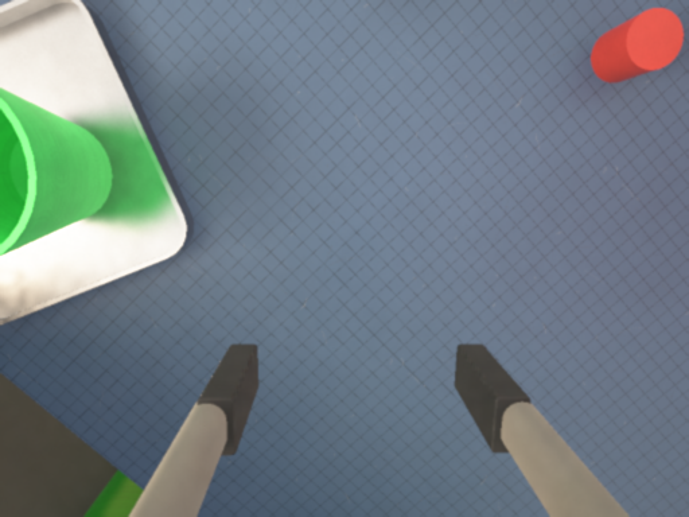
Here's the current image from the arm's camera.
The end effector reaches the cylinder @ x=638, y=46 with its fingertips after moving sixteen centimetres to the right, fourteen centimetres up and ten centimetres forward.
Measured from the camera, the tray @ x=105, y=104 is twenty-five centimetres away.
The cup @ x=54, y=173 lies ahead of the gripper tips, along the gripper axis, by five centimetres.
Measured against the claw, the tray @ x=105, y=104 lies left.
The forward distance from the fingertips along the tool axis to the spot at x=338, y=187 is thirteen centimetres.
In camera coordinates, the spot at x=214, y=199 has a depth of twenty-seven centimetres.
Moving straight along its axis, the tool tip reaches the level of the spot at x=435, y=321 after thirteen centimetres.
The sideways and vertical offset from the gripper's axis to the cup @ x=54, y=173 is thirteen centimetres to the left and seven centimetres up.
